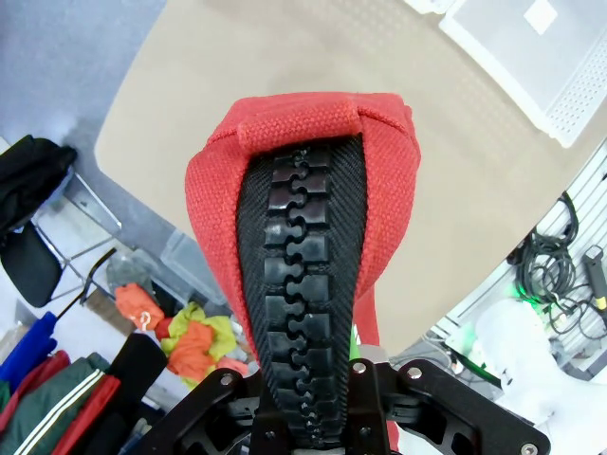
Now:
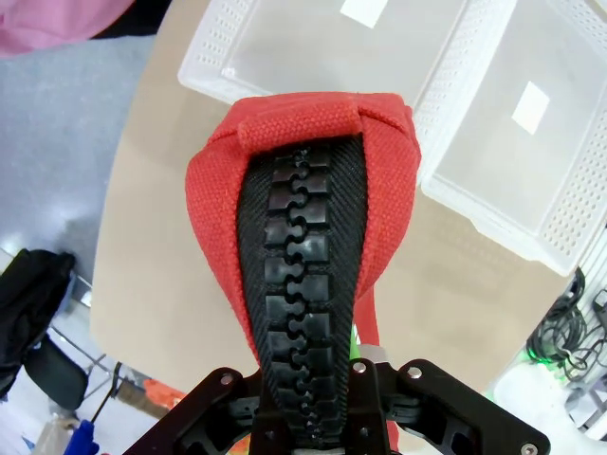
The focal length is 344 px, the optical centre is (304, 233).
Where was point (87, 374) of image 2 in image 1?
[62, 269]
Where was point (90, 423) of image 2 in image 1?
[55, 317]
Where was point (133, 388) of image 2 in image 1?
[103, 296]
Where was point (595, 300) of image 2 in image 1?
[585, 254]
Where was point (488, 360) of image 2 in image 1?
[485, 250]
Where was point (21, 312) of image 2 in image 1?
[12, 190]
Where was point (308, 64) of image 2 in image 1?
out of view
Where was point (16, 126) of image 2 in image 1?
[50, 19]
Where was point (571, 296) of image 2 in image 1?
[563, 238]
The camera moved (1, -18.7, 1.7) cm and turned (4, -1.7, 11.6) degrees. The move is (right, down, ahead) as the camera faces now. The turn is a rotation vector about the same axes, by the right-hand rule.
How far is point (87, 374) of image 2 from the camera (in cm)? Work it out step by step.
In image 1: (62, 269)
Lens distortion: too large to triangulate
Depth by eye ≈ 123.5 cm
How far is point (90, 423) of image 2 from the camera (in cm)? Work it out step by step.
In image 1: (55, 317)
Lens distortion: too large to triangulate
Depth by eye ≈ 111.1 cm
